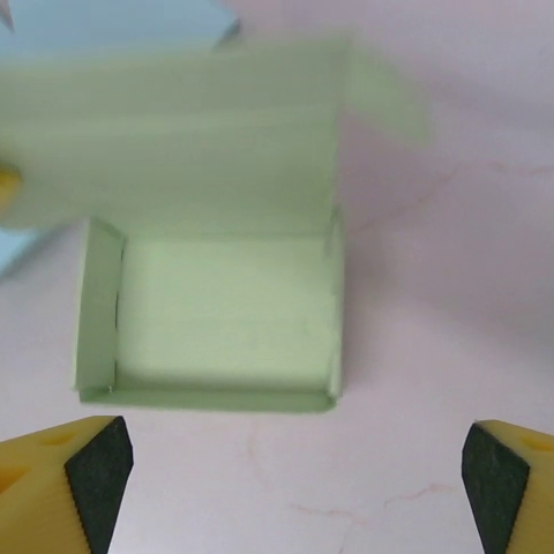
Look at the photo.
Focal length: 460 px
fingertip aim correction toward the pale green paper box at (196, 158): left by 4.3 cm, up by 3.0 cm
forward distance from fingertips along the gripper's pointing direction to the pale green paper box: 12.7 cm
